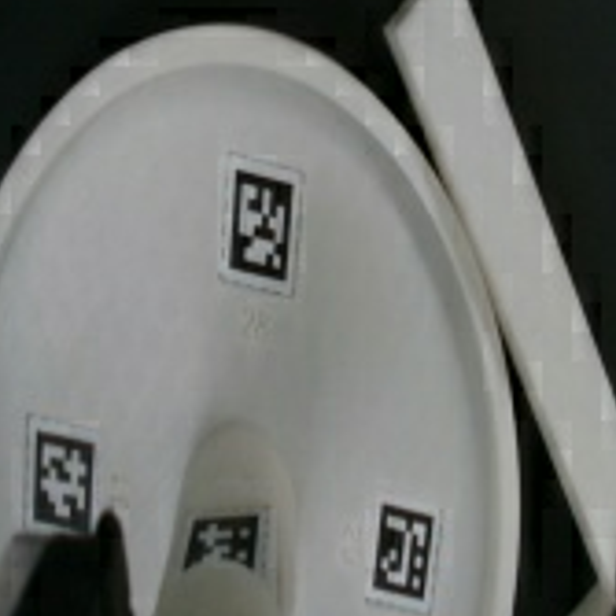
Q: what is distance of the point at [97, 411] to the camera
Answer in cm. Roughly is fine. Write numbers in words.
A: Twenty-one centimetres.
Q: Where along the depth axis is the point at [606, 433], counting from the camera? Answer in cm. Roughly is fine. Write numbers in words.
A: Nineteen centimetres.
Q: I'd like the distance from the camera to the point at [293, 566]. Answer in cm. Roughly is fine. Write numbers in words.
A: Twenty-one centimetres.
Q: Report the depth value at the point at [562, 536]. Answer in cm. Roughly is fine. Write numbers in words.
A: Twenty-three centimetres.
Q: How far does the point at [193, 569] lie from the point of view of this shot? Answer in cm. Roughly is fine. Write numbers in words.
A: Sixteen centimetres.
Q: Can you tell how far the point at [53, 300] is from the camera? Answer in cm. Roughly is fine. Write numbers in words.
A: Twenty-one centimetres.
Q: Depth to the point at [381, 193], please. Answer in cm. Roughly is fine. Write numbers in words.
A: Twenty centimetres.
